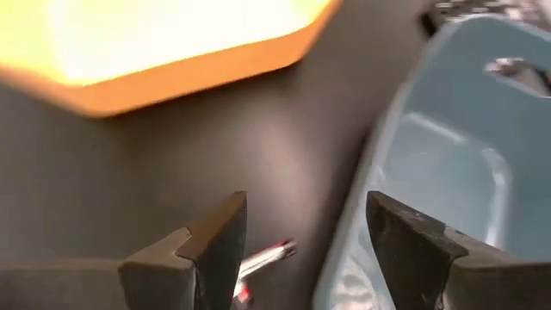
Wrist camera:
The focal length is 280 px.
Question: how far the spot at pixel (420, 174) from the spot at pixel (108, 175)
[A] 14.0 cm [B] 30.1 cm
Answer: B

Question: Depth of the spot at pixel (352, 170) from the viewer?
[A] 28.7 cm [B] 43.1 cm
Answer: A

Question: The spot at pixel (291, 269) — depth?
[A] 12.1 cm [B] 17.5 cm [C] 25.2 cm
Answer: C

Question: what is distance of the spot at pixel (108, 175) to the camera
[A] 13.7 cm [B] 25.0 cm [C] 7.6 cm
Answer: B

Question: Estimate, in the real 3D scene, the distance from the spot at pixel (526, 141) to the spot at pixel (486, 80).
[A] 18.8 cm [B] 9.7 cm
Answer: B

Question: Please report the distance between the lens and the spot at pixel (526, 141).
[A] 48.3 cm [B] 28.0 cm [C] 83.2 cm [D] 16.3 cm
Answer: B

